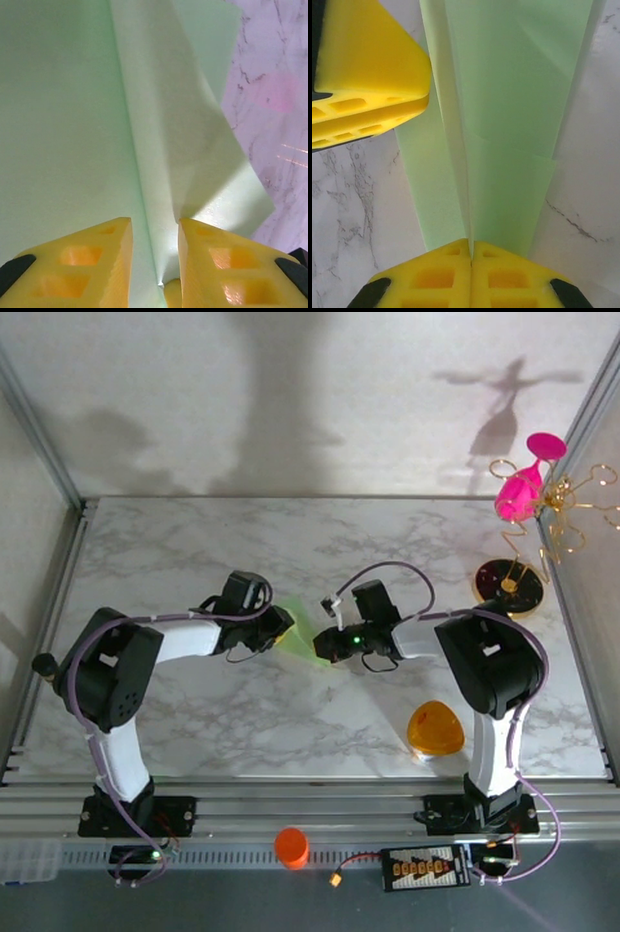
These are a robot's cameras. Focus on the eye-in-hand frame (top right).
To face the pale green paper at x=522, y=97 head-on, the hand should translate 1.9 cm right and 5.2 cm up.
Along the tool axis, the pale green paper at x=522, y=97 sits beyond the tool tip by 2.9 cm.
